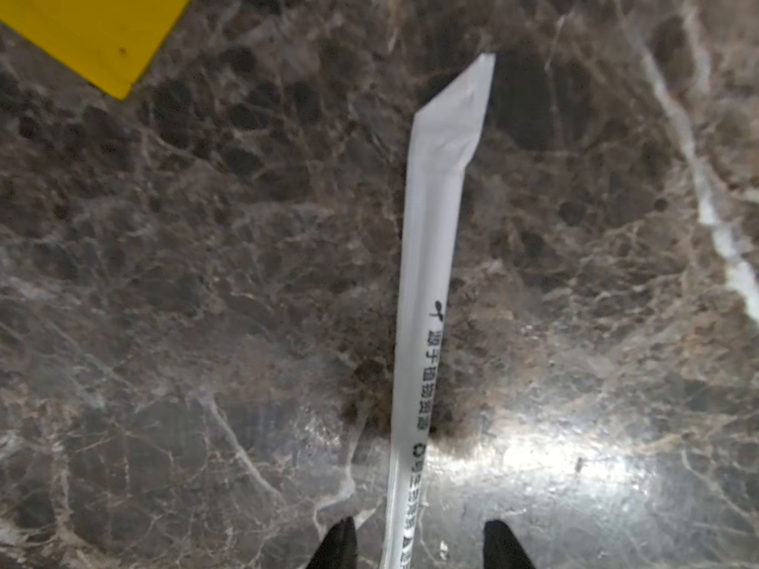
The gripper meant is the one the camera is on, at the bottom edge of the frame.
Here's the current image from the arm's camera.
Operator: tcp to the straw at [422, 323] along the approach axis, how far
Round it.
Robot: 3 centimetres from the fingertips.
